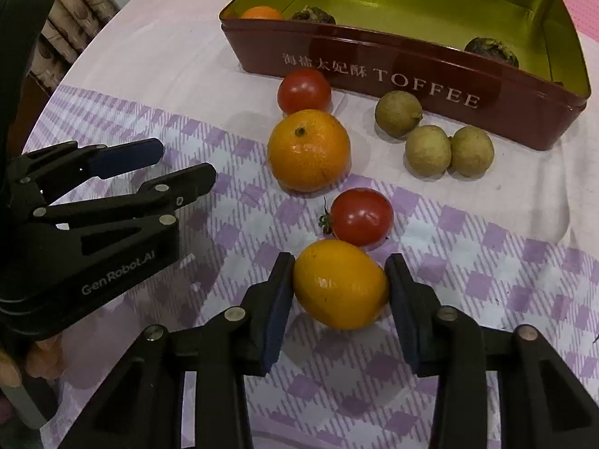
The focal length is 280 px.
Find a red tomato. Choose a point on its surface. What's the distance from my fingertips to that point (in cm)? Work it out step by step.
Where the fingertips would meet: pixel (340, 268), depth ≈ 12.9 cm
Red tomato: pixel (360, 217), depth ≈ 11.9 cm
Ahead = object depth − fingertip depth = 11.9 − 12.9 = -1.0 cm
Right of the fingertips ≈ 0.8 cm
Down from the fingertips ≈ -2.5 cm
Distance = √(ahead² + right² + down²) = √((-1.0)² + 0.8² + (-2.5)²) = 2.8 cm
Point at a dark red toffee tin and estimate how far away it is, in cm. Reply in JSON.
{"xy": [387, 71], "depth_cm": 14.3}
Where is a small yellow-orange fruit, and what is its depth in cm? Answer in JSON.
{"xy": [340, 283], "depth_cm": 9.6}
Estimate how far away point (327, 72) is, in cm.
16.3
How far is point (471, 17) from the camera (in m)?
0.189
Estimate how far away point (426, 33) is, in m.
0.186
